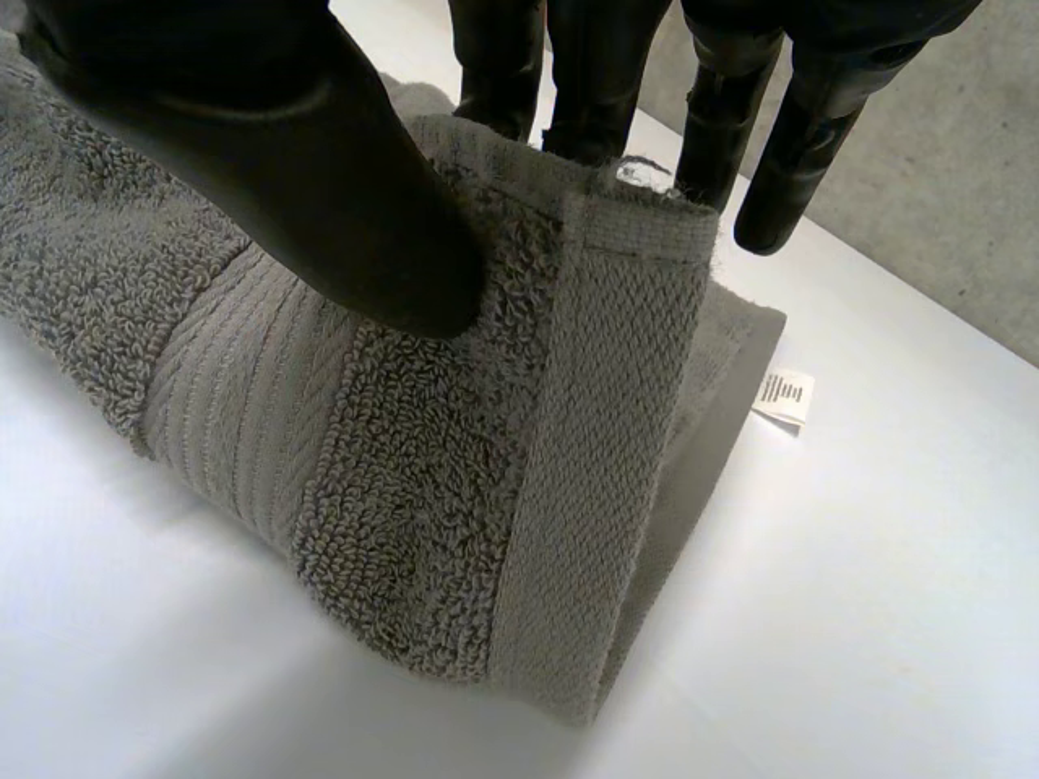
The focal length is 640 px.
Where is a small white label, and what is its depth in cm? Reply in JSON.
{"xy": [784, 395], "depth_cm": 31.0}
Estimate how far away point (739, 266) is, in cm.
42.6
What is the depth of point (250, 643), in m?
0.144
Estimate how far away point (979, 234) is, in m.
0.543
